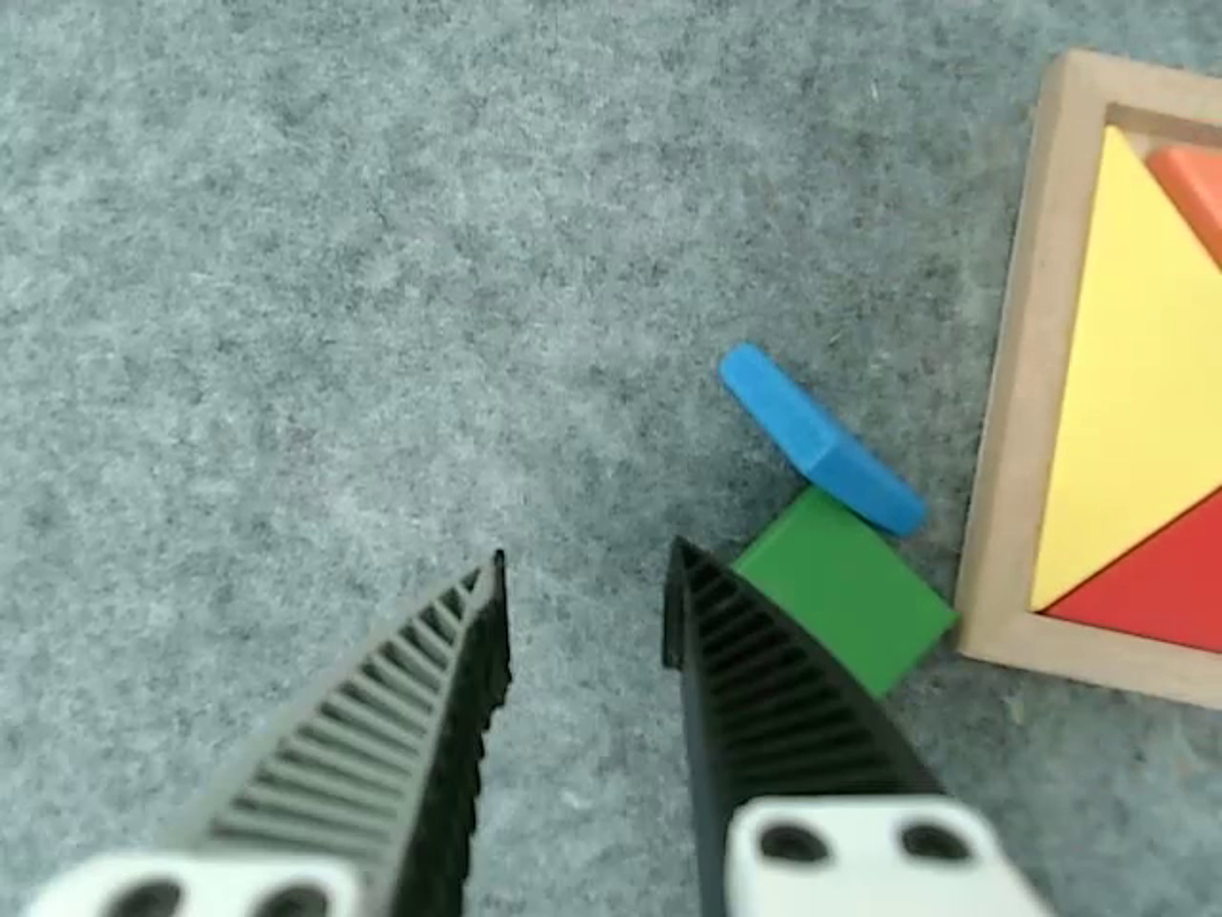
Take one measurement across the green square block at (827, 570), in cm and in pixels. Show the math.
Real size ~ 3.6 cm
Edges: (774, 522), (920, 656)
Size in the image = sqrt((920 - 774)**2 + (656 - 522)**2) = 198 px
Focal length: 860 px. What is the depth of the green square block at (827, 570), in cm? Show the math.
Distance from the camera = focal length * real size / size in the image = 860 * 3.6 / 198 = 15.6 cm
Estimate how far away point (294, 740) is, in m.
0.09
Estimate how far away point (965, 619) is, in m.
0.16
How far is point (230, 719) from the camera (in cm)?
16.4
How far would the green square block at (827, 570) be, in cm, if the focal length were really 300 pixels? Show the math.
Distance from the camera = focal length * real size / size in the image = 300 * 3.6 / 198 = 5.5 cm
